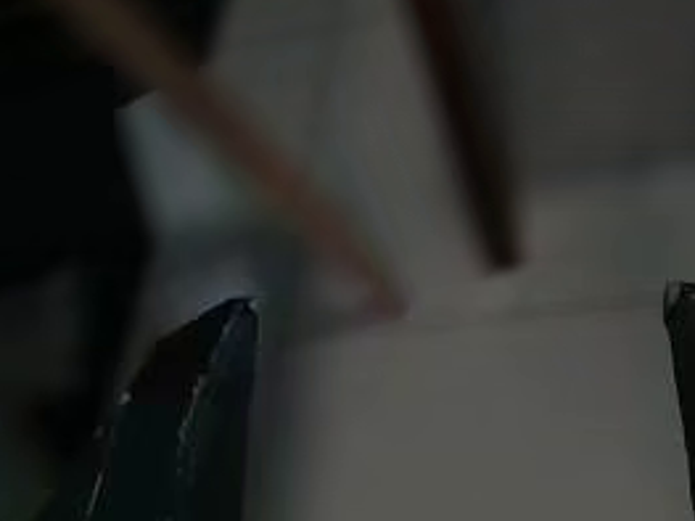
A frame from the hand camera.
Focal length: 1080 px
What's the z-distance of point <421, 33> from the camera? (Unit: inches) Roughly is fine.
33 inches
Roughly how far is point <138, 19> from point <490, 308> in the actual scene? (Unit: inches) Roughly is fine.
18 inches
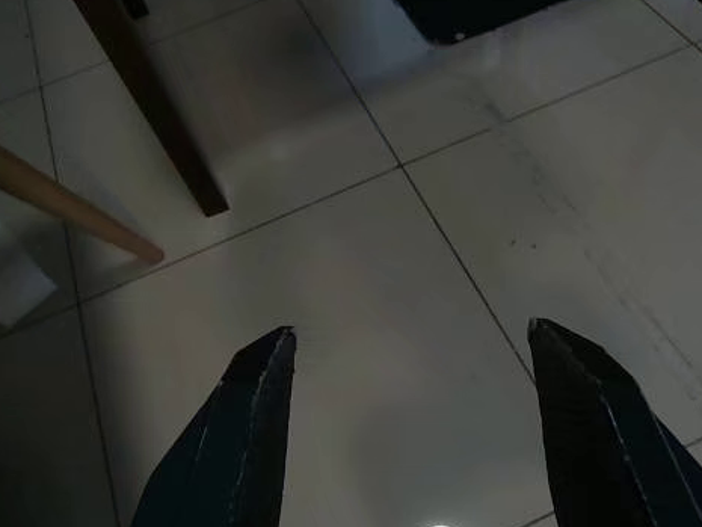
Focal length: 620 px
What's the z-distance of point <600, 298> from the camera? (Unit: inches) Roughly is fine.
31 inches
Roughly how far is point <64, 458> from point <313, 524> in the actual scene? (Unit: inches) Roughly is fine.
14 inches
